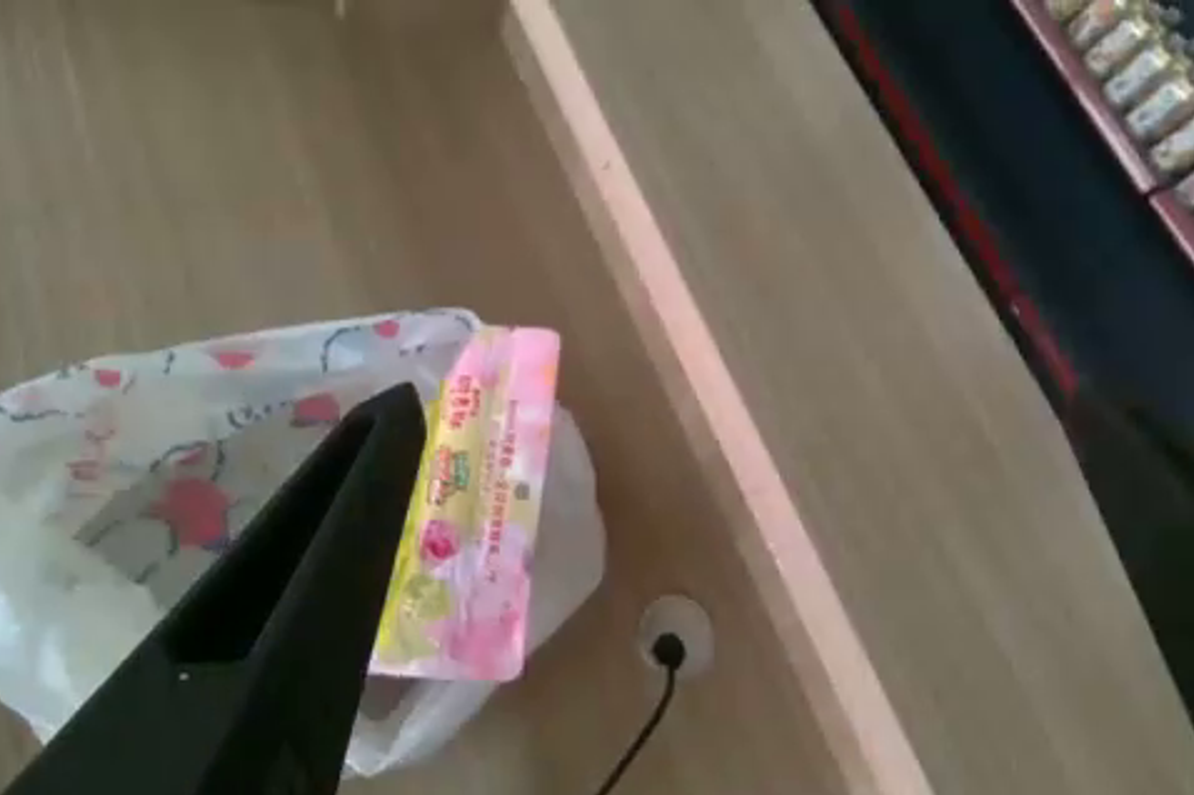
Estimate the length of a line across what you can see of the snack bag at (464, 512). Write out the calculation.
Actual size: about 16.9 cm
Opposite edges: (445, 679), (485, 329)
Size in the image = sqrt((485 - 445)^2 + (679 - 329)^2) = 352 px
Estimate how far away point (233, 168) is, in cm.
58.0
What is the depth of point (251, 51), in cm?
63.2
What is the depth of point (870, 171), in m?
0.46
